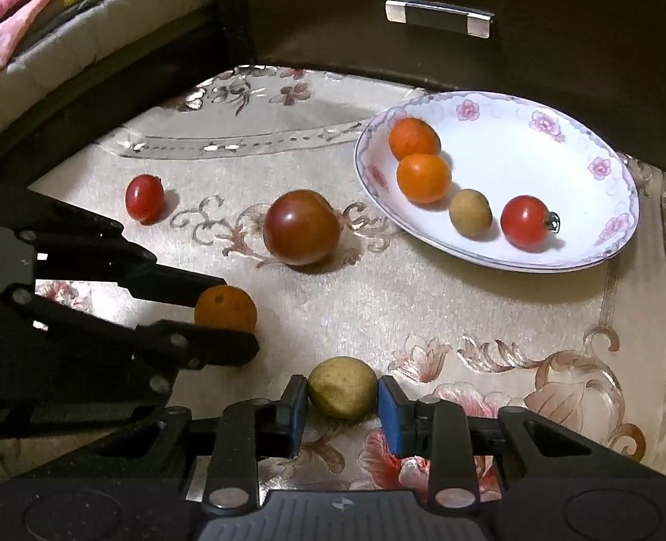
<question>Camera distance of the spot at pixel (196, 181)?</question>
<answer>Approx. 28.4 centimeters</answer>
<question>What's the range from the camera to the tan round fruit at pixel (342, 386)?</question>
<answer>Approx. 13.2 centimeters</answer>
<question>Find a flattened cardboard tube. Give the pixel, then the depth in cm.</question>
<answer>No flattened cardboard tube in this image</answer>
